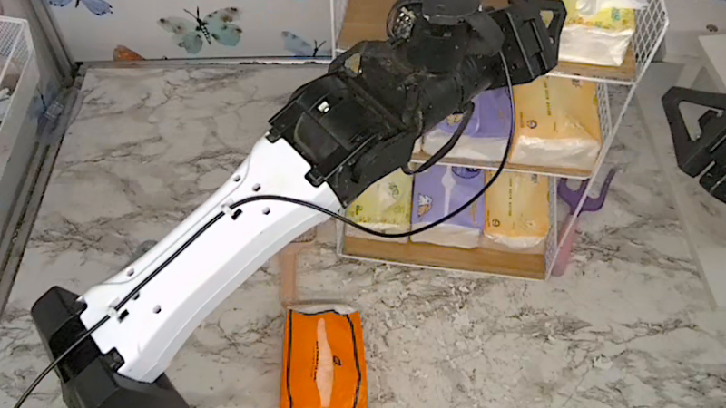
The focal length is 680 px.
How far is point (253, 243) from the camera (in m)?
0.46
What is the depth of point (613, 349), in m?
0.91
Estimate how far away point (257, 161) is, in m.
0.47
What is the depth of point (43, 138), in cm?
118.9
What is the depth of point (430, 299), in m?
0.95
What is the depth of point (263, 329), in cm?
92.3
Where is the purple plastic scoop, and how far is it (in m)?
(573, 199), 1.058 m
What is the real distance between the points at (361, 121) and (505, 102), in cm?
35.5
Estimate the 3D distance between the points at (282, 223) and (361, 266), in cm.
53.9
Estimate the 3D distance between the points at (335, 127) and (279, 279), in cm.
54.7
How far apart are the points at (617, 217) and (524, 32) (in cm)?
58.3
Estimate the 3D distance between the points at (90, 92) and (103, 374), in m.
0.86
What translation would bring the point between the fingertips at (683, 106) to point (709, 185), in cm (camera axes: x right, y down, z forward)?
-2.6, 5.7, -9.0
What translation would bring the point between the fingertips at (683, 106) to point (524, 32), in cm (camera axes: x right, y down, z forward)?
-12.9, -6.1, 0.4
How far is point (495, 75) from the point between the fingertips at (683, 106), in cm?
15.3
